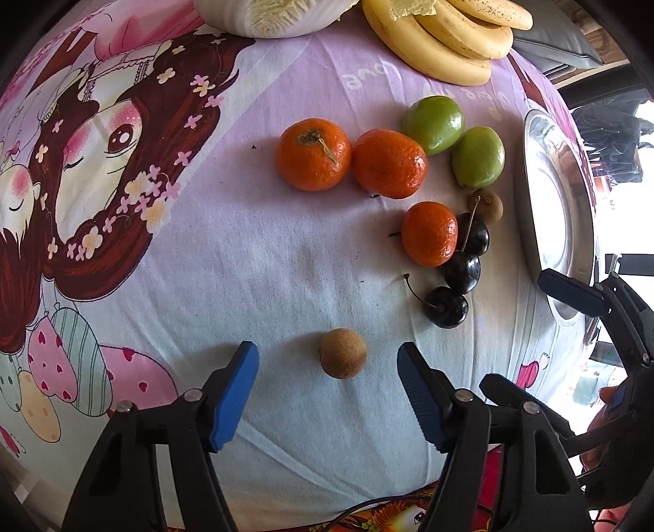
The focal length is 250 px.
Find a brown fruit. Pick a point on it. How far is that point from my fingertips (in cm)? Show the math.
Where the fingertips would meet: at (326, 350), depth ≈ 13.1 cm
Brown fruit: at (343, 351), depth ≈ 11.7 cm
Forward = object depth − fingertip depth = 11.7 − 13.1 = -1.4 cm
Right of the fingertips ≈ 0.8 cm
Down from the fingertips ≈ -0.3 cm
Total distance = √(forward² + right² + down²) = √((-1.4)² + 0.8² + (-0.3)²) = 1.6 cm
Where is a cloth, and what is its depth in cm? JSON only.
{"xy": [155, 241], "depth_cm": 10.4}
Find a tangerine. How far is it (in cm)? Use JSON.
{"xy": [314, 150], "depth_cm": 10.4}
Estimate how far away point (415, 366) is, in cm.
9.3
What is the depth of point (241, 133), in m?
0.113
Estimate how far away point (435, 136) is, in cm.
12.9
